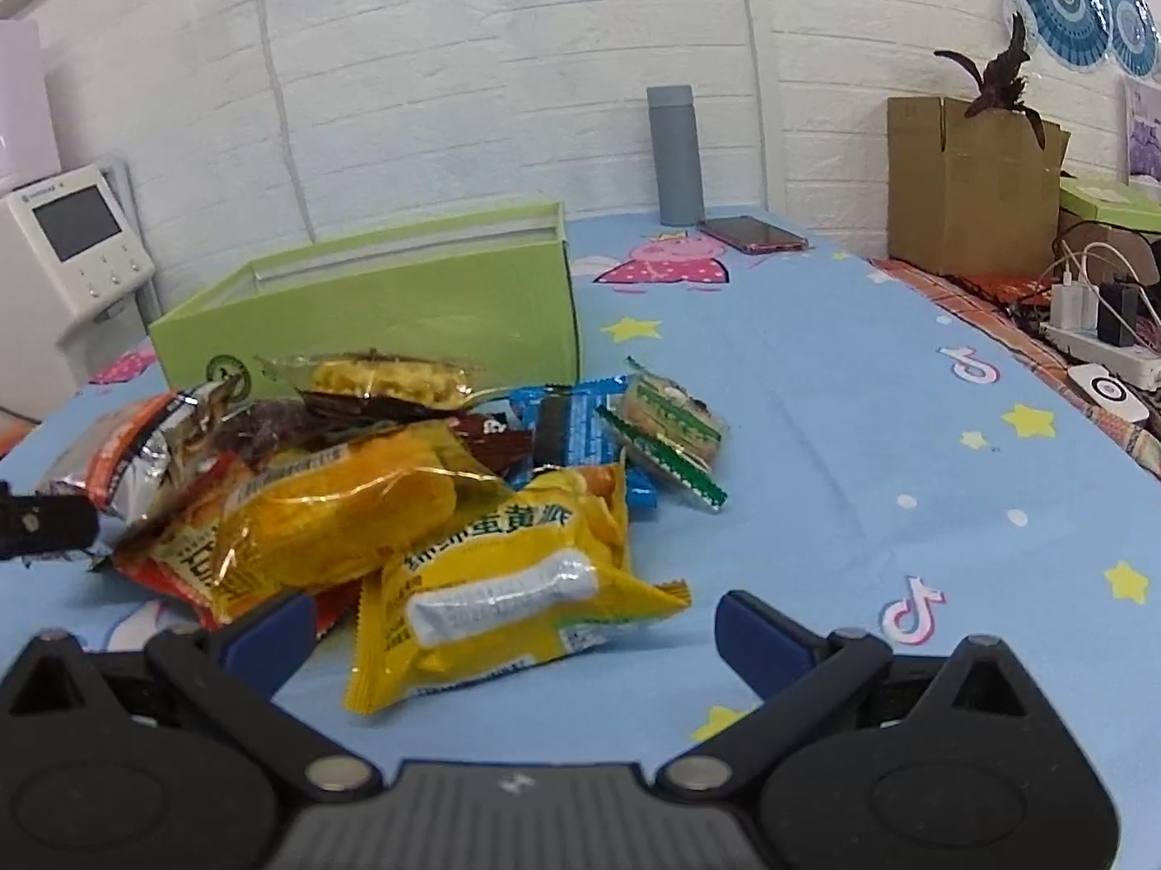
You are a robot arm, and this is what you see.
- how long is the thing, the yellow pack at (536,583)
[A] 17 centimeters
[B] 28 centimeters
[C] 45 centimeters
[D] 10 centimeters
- [D]
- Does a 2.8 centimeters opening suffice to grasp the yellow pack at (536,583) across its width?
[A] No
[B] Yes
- [A]
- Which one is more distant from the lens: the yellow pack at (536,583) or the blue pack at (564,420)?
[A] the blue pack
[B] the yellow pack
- [A]
